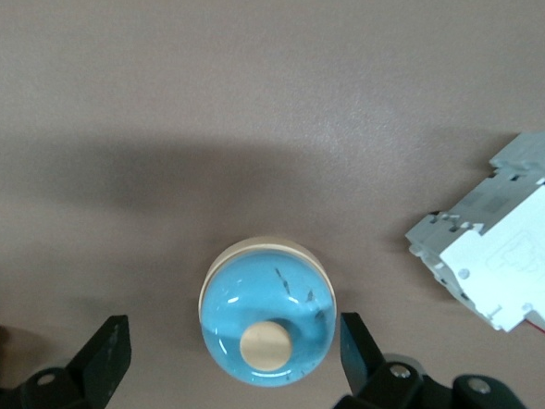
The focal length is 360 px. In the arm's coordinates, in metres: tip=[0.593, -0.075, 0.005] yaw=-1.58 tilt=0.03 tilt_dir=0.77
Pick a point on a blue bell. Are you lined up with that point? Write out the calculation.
Blue bell: at (267, 326)
Going straight down, the gripper lands at: (234, 320)
Gap right in the picture ≈ 0.015 m
Gap up in the picture ≈ 0.010 m
Picture right, in the arm's axes = (cos(yaw), sin(yaw)) = (cos(-1.58), sin(-1.58)) = (-0.009, -1.000)
Picture up, in the arm's axes = (-sin(yaw), cos(yaw)) = (1.000, -0.009)
Move = gap right × picture right + gap up × picture up = 0.015 × (-0.009, -1.000) + 0.010 × (1.000, -0.009) = (0.010, -0.015) m
Goal = tip + move = (0.593, -0.075) + (0.010, -0.015) = (0.603, -0.090) m
Distance to move = √(0.010² + (-0.015)²) = 0.018 m
Lined up (within 0.02 m)? 0.018 < 0.02, so yes
